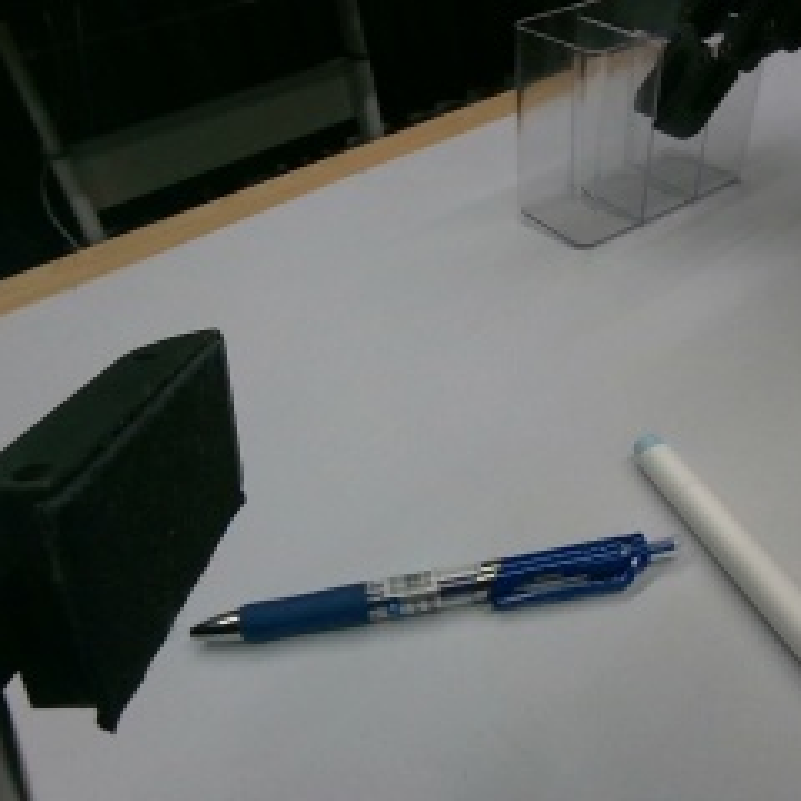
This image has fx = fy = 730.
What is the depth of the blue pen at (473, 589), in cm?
22.5
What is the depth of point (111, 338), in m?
0.373
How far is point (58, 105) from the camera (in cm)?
182.8
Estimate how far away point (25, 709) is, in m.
0.211
